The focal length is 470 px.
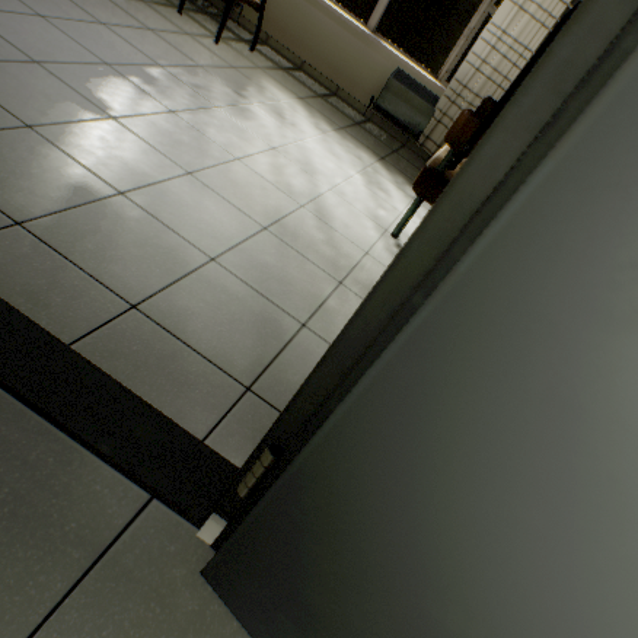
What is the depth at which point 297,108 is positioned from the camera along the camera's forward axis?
434 cm

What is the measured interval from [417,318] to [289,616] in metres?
0.77

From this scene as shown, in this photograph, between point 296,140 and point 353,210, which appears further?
point 296,140

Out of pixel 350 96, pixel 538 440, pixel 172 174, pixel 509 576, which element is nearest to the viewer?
pixel 538 440

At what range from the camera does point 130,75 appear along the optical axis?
3.08 meters

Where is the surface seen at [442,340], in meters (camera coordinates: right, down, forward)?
(0.17, 0.03, 0.63)

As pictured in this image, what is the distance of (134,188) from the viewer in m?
2.23

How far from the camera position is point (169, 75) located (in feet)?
11.1

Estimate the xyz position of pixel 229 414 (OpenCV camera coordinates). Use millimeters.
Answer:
(-289, 316, 1585)

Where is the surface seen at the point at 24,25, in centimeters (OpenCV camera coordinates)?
(-169, -170, 285)

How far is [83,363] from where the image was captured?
4.73 feet

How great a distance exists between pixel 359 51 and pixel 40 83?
12.2ft

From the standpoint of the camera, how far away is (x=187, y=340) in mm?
1729

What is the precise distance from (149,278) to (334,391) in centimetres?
125

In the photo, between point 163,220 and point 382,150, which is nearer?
point 163,220

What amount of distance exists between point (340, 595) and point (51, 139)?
2231 mm

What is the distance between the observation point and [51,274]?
1658mm

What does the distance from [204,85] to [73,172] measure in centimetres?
188

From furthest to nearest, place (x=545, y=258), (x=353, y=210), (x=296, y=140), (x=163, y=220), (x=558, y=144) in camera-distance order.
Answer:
1. (x=296, y=140)
2. (x=353, y=210)
3. (x=163, y=220)
4. (x=545, y=258)
5. (x=558, y=144)

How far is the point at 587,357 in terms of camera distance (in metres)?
0.53

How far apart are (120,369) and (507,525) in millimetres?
1246

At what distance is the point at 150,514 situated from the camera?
125 cm

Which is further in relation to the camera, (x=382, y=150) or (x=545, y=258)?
(x=382, y=150)
